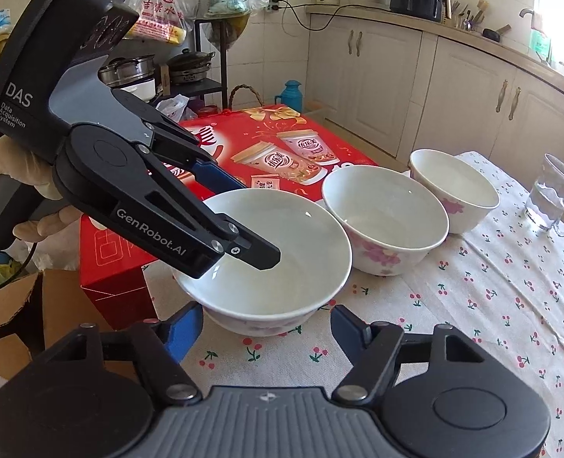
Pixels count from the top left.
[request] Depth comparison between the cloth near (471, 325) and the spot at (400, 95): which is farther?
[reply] spot at (400, 95)
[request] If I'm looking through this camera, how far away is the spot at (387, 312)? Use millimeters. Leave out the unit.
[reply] 202
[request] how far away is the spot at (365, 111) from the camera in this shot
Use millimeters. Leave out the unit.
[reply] 1428
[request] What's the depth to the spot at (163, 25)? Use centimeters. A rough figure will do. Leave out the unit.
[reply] 78
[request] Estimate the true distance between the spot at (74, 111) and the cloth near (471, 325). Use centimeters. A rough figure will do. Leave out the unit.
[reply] 30
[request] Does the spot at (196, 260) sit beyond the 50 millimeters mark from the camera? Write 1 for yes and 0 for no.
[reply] 1
